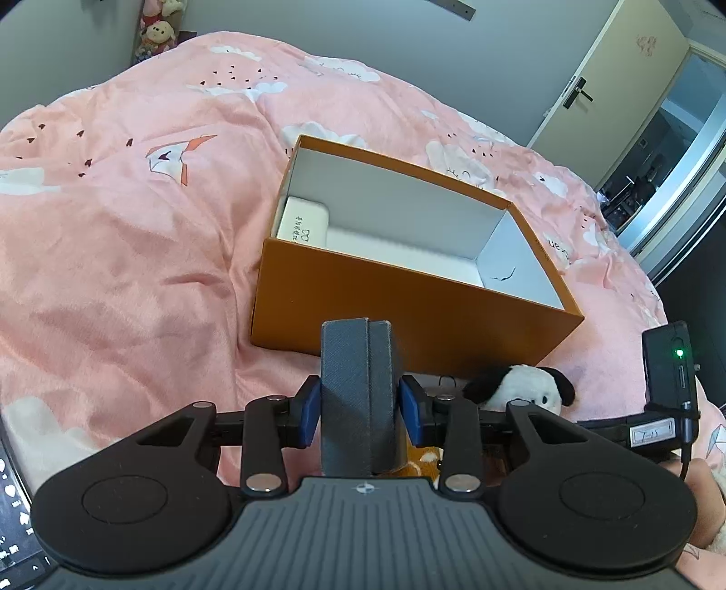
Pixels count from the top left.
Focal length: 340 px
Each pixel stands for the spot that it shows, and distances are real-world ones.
- pixel (176,194) to pixel (347,305) straight line: 197mm.
- pixel (176,194) camera range: 271mm.
- viewer distance to pixel (482,28): 1385mm.
- pixel (170,397) z-depth: 187mm.
- pixel (347,305) vs pixel (510,255) farther: Pixel (510,255).
